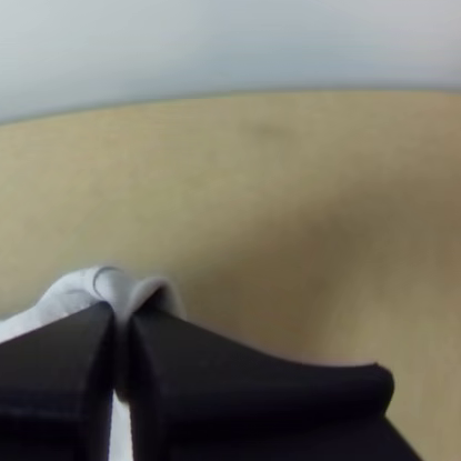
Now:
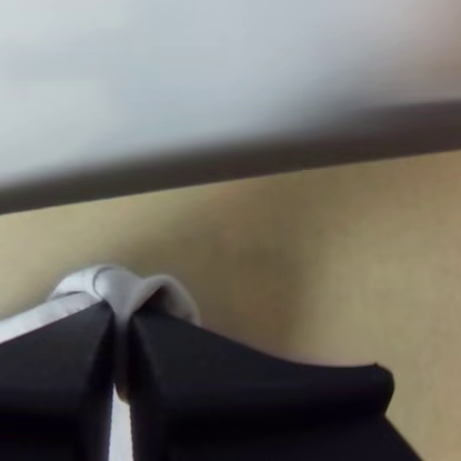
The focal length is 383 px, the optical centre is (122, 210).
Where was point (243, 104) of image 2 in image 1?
[261, 56]
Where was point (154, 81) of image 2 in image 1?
[207, 30]
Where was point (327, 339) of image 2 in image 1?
[317, 174]
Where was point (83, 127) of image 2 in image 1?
[158, 59]
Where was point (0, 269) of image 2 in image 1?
[85, 138]
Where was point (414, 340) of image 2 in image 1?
[382, 182]
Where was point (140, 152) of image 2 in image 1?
[191, 88]
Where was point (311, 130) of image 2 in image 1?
[307, 85]
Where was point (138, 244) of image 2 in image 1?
[189, 122]
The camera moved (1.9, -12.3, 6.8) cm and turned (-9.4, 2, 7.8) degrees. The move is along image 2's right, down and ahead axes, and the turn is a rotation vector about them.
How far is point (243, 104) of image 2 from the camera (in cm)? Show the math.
Match in image 1: (261, 56)
Lens distortion: too large to triangulate
Depth ≈ 17.8 cm
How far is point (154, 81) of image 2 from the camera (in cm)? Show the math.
Match in image 1: (207, 30)
Lens distortion: too large to triangulate
Depth ≈ 16.4 cm
